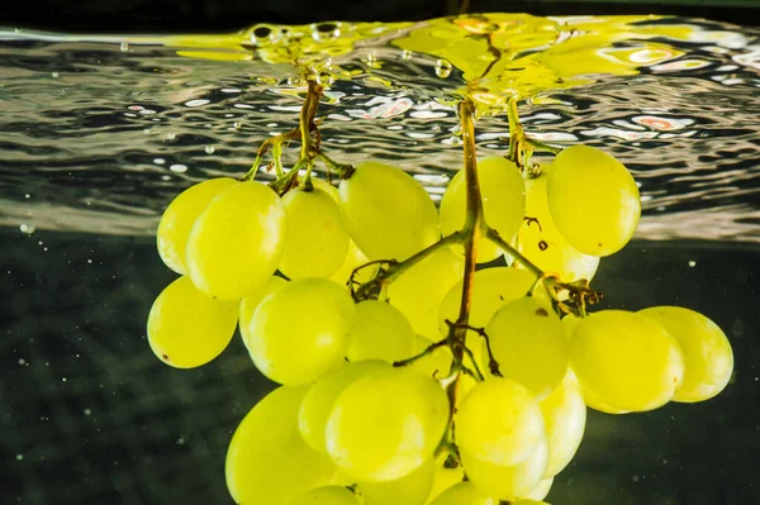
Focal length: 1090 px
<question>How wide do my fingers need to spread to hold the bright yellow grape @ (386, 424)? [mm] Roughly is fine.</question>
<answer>19 millimetres.</answer>
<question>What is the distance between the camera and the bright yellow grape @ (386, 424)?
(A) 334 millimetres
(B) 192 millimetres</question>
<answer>(B)</answer>
